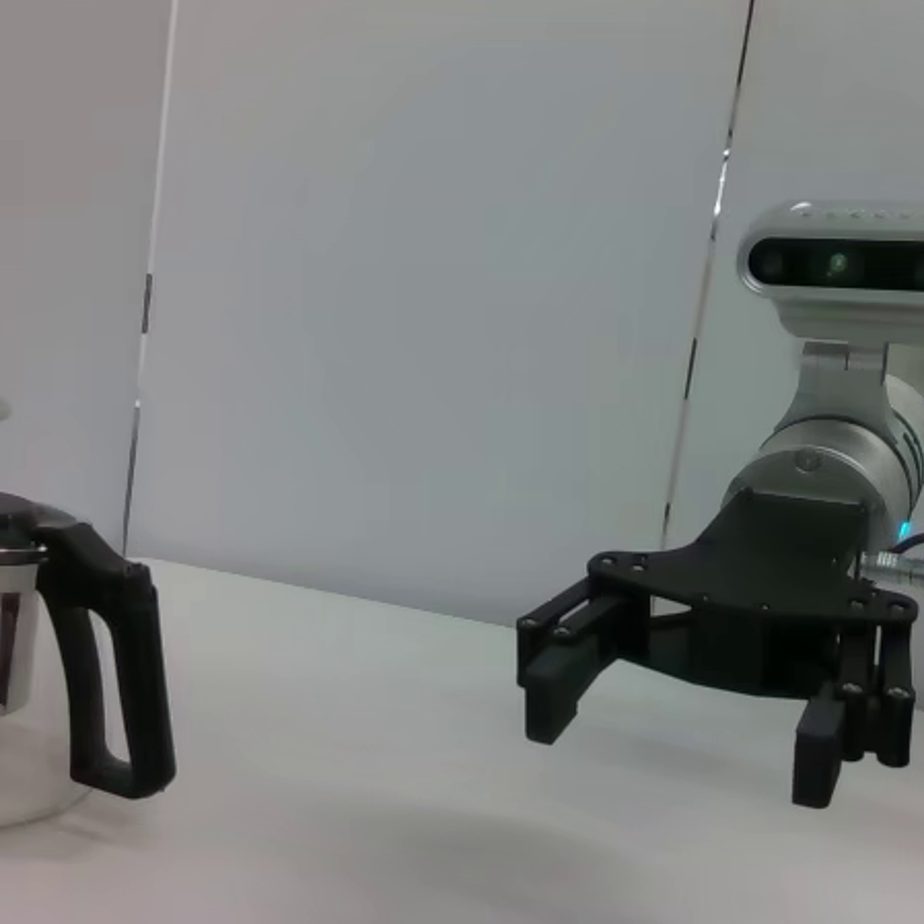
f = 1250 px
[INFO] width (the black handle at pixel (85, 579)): 4 cm
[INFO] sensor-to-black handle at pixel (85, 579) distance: 48 cm
